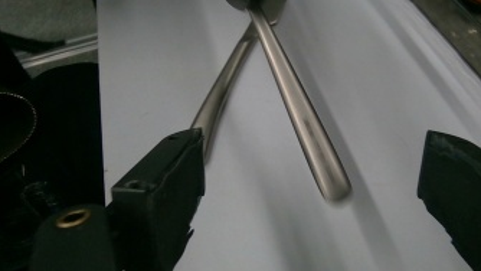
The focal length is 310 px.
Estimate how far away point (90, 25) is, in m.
1.17
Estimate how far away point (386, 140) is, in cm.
19.7
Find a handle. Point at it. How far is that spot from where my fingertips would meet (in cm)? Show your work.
Where the fingertips would meet: at (305, 142), depth ≈ 11.2 cm
Handle: at (326, 167), depth ≈ 13.0 cm
Ahead = object depth - fingertip depth = 13.0 - 11.2 = 1.8 cm
Right of the fingertips ≈ 1.0 cm
Down from the fingertips ≈ 1.2 cm
Distance = sqrt(ahead^2 + right^2 + down^2) = sqrt(1.8^2 + 1.0^2 + 1.2^2) = 2.4 cm
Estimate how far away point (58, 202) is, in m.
0.28
